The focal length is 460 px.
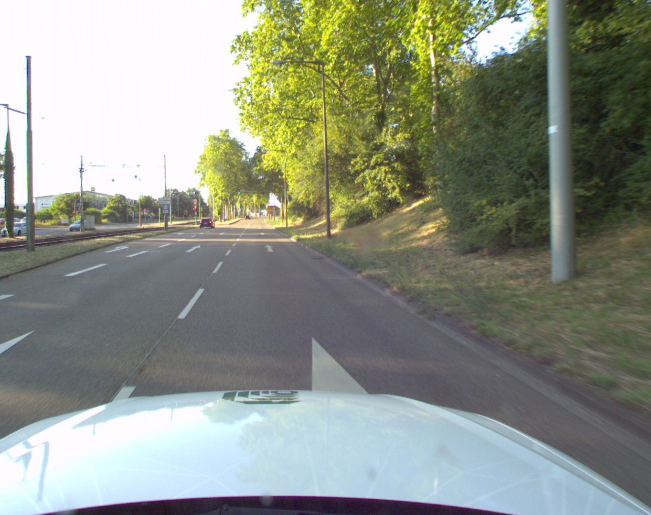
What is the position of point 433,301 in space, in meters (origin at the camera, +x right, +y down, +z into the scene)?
(1.61, 0.66, 7.73)

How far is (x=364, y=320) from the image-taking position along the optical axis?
7.05 m

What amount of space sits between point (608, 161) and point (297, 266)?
8185 millimetres

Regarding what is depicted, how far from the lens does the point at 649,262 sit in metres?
7.94

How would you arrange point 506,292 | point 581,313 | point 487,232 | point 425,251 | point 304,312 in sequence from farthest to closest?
1. point 425,251
2. point 487,232
3. point 506,292
4. point 304,312
5. point 581,313

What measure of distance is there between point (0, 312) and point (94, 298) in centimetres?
171

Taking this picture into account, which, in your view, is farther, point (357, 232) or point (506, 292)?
point (357, 232)

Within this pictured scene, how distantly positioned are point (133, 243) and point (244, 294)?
827 inches

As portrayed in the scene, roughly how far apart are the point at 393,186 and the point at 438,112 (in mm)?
9363

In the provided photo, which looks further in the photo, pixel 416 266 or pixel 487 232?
pixel 416 266

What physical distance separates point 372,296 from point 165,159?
43115 millimetres

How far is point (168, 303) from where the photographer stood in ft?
27.1

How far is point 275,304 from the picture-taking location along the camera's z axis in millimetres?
8258

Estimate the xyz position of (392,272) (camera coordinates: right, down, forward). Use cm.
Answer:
(148, 32, 1146)

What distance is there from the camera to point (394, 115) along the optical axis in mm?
27307

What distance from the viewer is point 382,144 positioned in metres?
28.6

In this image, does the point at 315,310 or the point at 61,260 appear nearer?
the point at 315,310

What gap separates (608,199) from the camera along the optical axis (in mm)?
11049

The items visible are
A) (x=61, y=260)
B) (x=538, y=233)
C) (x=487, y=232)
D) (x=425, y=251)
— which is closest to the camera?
(x=538, y=233)

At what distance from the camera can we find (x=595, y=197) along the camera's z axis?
35.6ft

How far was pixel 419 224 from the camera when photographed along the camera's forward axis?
66.8ft

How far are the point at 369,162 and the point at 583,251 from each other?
1996cm

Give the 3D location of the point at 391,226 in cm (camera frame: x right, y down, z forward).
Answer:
(291, -150, 2268)
